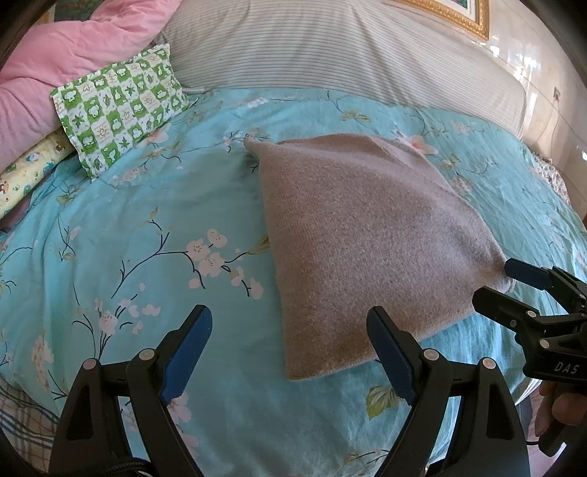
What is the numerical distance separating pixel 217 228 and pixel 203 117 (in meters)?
0.336

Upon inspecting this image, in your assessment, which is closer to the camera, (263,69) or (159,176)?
(159,176)

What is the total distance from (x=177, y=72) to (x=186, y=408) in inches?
28.69

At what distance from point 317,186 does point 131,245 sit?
20.3 centimetres

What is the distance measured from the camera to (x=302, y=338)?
0.132 metres

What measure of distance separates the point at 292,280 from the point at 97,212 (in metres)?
0.311

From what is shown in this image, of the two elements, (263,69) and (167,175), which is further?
(263,69)

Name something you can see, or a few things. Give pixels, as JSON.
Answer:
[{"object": "crumpled pink quilt", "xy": [55, 66]}, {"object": "long grey-and-white striped bolster", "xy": [330, 48]}, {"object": "yellow cartoon-print cloth", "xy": [33, 169]}]

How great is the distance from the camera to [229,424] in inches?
4.58

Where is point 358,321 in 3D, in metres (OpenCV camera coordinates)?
(0.044, 0.046, 0.131)

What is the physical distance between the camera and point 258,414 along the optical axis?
12.3cm

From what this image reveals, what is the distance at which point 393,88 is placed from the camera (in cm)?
48.4

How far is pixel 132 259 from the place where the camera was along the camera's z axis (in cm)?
19.6

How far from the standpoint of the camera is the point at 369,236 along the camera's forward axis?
155 millimetres

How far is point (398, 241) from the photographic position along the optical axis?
15.2 centimetres

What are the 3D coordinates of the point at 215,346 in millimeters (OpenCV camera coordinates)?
(-54, 74, 152)

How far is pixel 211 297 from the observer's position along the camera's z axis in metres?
0.178

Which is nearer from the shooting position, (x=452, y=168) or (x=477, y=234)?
(x=477, y=234)
